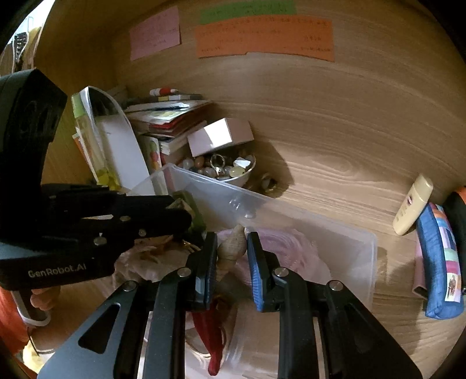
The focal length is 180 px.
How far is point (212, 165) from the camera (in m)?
0.238
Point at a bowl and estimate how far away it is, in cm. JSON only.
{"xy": [241, 178], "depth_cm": 23.6}
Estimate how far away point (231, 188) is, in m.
0.184
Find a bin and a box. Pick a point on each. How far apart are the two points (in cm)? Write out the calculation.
Bin: pixel (320, 224), depth ≈ 15.1 cm
Box: pixel (221, 136), depth ≈ 21.8 cm
Difference across the image ≈ 13.7 cm
Depth difference = 21.8 - 15.1 = 6.7 cm
Straight-line distance = sqrt(difference across the image^2 + depth difference^2) = sqrt(13.7^2 + 6.7^2) = 15.3 cm
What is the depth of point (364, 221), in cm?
22.2
